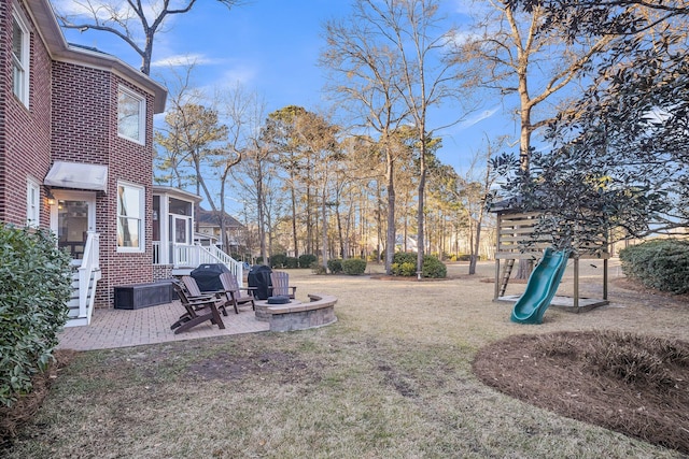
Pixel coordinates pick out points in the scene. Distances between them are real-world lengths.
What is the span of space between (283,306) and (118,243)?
5.95 metres

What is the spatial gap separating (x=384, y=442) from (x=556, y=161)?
8.80ft

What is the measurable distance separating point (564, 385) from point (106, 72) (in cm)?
1113

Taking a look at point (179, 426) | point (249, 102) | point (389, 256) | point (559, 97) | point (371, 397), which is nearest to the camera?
point (179, 426)

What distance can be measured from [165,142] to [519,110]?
2268 cm

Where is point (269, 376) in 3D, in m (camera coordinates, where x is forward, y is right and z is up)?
(4.26, -0.84, -1.66)

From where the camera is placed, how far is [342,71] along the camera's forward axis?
18.4 metres

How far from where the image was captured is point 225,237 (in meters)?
26.1

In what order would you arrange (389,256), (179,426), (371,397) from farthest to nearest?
(389,256)
(371,397)
(179,426)

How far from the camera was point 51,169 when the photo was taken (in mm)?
8602

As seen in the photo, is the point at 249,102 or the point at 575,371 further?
the point at 249,102

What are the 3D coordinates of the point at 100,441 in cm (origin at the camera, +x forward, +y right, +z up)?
(286, -184, -160)

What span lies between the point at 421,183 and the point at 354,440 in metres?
15.7

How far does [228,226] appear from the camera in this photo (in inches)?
1207

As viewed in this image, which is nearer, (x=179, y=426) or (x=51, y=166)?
(x=179, y=426)

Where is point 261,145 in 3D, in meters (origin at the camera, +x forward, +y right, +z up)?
(25.20, -5.55, 5.59)

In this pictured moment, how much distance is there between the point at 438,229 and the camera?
40.8 meters

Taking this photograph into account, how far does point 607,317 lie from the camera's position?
7668 millimetres

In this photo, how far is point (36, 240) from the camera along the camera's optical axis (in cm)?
367

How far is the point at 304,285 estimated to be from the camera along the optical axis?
15.6 m

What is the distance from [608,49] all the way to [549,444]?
139 inches

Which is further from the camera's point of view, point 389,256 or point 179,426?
point 389,256

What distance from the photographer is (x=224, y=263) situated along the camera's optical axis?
1291 centimetres
